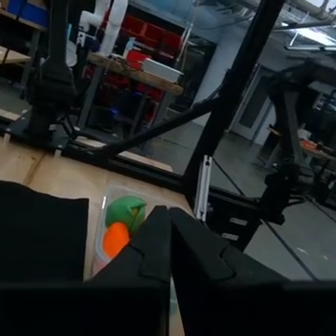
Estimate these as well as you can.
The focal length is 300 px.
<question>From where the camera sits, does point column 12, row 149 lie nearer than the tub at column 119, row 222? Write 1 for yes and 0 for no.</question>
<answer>0</answer>
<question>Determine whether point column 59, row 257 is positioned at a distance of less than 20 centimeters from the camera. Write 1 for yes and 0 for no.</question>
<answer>0</answer>
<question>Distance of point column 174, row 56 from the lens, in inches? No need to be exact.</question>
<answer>Approximately 147 inches</answer>
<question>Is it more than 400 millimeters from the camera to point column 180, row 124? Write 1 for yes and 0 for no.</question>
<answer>1</answer>
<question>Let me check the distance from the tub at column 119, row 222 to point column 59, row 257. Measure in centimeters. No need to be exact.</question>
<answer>Approximately 9 centimeters</answer>
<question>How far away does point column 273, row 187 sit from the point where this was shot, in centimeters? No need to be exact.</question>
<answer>Approximately 83 centimeters</answer>
